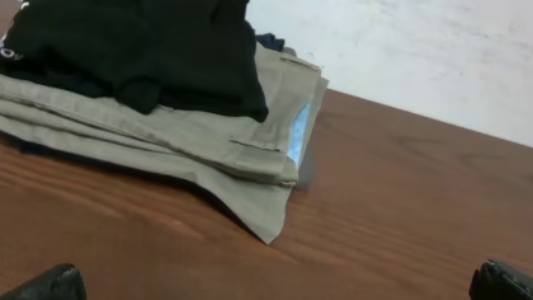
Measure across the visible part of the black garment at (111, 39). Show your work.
True size ≈ 20.4 cm
Edges: (8, 32), (254, 50)
Size in the image = √((254 − 8)² + (50 − 32)²) = 247 px
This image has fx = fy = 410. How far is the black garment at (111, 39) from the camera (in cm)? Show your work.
Depth = focal length × true size ÷ size in the image = 410 × 20.4 ÷ 247 = 33.9 cm
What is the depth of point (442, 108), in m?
0.618
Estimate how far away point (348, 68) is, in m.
0.591
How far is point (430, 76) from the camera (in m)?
0.590
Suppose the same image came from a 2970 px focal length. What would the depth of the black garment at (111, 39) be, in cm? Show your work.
Depth = focal length × true size ÷ size in the image = 2970 × 20.4 ÷ 247 = 245.3 cm
